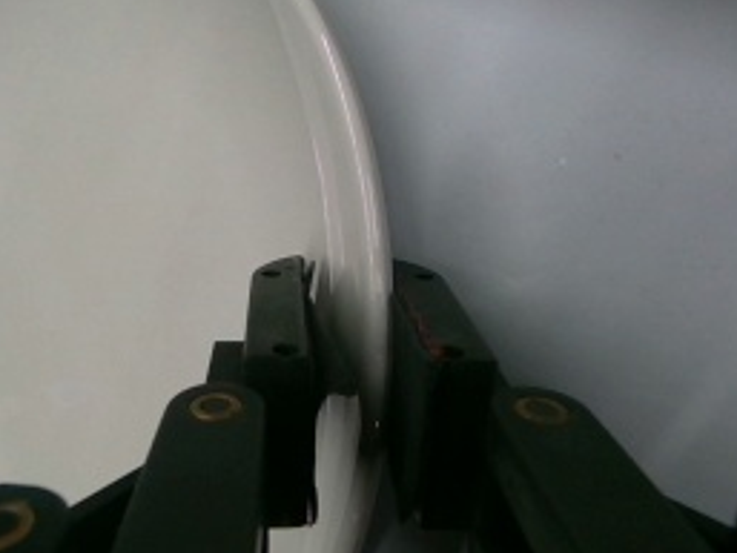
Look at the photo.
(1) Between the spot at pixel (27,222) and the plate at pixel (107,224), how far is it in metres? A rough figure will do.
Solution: around 0.04 m
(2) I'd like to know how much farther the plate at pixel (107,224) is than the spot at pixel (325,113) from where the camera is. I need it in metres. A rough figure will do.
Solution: around 0.07 m
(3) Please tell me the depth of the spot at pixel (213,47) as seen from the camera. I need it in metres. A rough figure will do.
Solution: around 0.13 m
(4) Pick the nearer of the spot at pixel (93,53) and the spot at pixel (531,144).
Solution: the spot at pixel (531,144)
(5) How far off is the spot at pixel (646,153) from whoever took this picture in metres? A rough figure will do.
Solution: around 0.09 m
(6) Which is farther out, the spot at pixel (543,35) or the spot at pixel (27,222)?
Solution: the spot at pixel (27,222)
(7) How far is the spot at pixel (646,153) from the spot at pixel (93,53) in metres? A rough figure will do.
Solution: around 0.14 m
